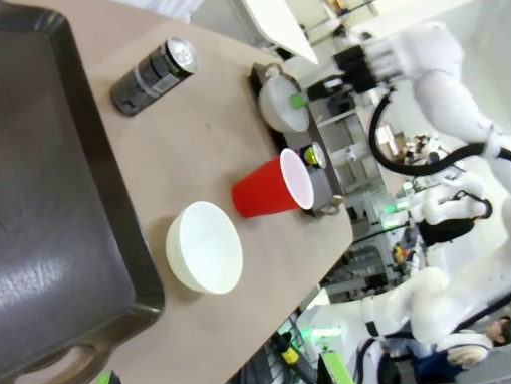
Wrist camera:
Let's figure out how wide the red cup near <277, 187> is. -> 7.9 cm
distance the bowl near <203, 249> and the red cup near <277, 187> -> 16.7 cm
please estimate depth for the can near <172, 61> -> 37.1 cm
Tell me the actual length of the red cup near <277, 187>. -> 13.0 cm
